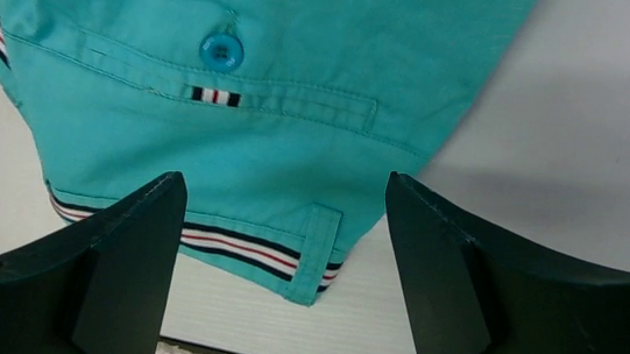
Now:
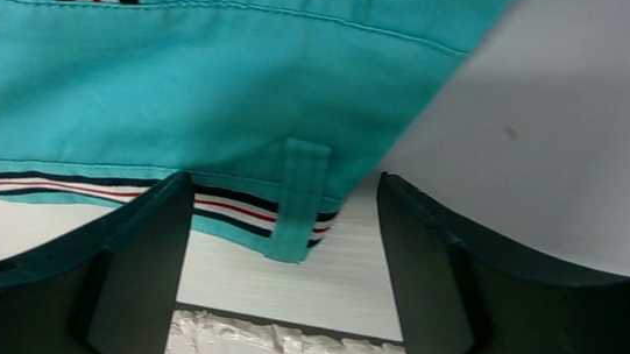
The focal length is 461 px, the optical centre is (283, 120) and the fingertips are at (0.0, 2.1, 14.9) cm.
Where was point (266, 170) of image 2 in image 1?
[294, 226]
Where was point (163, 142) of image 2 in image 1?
[229, 199]
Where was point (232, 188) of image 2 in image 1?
[268, 238]
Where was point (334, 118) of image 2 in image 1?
[345, 192]
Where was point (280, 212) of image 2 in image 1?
[300, 260]
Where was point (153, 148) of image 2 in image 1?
[221, 202]
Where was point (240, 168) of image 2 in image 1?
[276, 223]
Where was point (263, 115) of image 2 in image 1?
[300, 185]
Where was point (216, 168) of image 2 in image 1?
[259, 221]
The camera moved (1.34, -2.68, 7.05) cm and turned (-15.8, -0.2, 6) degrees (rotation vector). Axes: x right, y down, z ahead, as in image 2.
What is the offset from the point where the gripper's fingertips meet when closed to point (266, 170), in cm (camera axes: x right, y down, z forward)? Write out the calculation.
Same point in image 1: (294, 226)
Lens distortion: small
Corrected for the turn = (294, 226) rotated by (15.8, 0.2, -6) degrees = (300, 96)
Shift in y = 96 - 170 = -74 px
Pixels from centre = 96 - 120 = -24 px
Depth = (focal length × move down - pixels from centre × move ahead) / shift = (461 × (-2.68) - (-24) × 7.05) / (-74) = (-1235.48 - (-169.2)) / (-74) = -1066.28 / (-74) = 14.4 cm
Right of the camera = (x - centre x) × depth / focal length = (266 - 283) × 14.4 / 461 = -0.5 cm
Down from the camera = (y - centre y) × depth / focal length = (170 - 120) × 14.4 / 461 = 1.6 cm
From the fingertips = (right, down, depth) - fingertips = (-0.5, 1.6, 14.4) - (0.0, 2.1, 14.9) = (-0.5, -0.5, -0.5) cm
Is that point where the fingertips would close? yes
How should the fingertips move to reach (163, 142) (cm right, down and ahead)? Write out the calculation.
Same point in image 1: (229, 199)
Lens distortion: small
Corrected for the turn = (229, 199) rotated by (15.8, 0.2, -6) degrees = (233, 76)
Shift in x = 233 - 163 = 70 px
Pixels from centre = 233 - 283 = -50 px
Depth = (focal length × move right - pixels from centre × move ahead) / shift = (461 × 1.34 - (-50) × 7.05) / 70 = (617.74 - (-352.5)) / 70 = 970.24 / 70 = 13.9 cm
Right of the camera = (x - centre x) × depth / focal length = (163 - 283) × 13.9 / 461 = -3.6 cm
Down from the camera = (y - centre y) × depth / focal length = (142 - 120) × 13.9 / 461 = 0.7 cm
From the fingertips = (right, down, depth) - fingertips = (-3.6, 0.7, 13.9) - (0.0, 2.1, 14.9) = (-3.6, -1.4, -1.0) cm
Is that point where the fingertips would close? maybe
